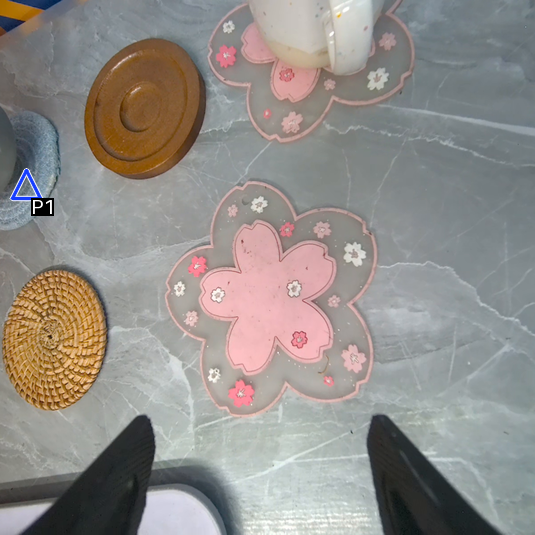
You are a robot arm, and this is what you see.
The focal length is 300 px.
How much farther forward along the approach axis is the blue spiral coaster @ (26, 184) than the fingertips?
21.2 cm
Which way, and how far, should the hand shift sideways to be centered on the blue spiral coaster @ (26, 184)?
left: 21.8 cm
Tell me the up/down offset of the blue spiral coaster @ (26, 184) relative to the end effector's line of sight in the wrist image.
up: 2.3 cm
